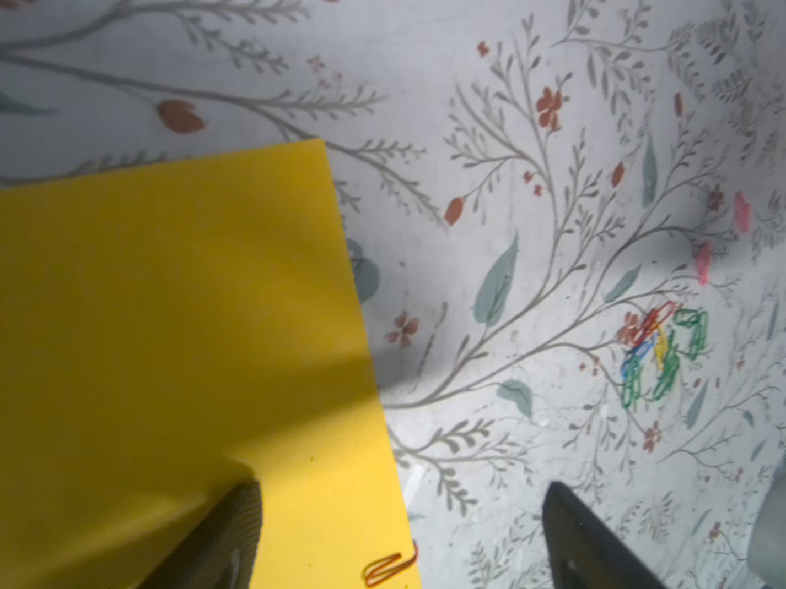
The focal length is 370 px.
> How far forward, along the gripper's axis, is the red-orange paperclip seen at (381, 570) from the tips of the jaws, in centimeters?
About 0.9 centimeters
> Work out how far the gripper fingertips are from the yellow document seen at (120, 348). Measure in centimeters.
About 7.2 centimeters
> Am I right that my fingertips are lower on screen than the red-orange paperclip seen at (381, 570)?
No
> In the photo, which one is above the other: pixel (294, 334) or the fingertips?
Pixel (294, 334)
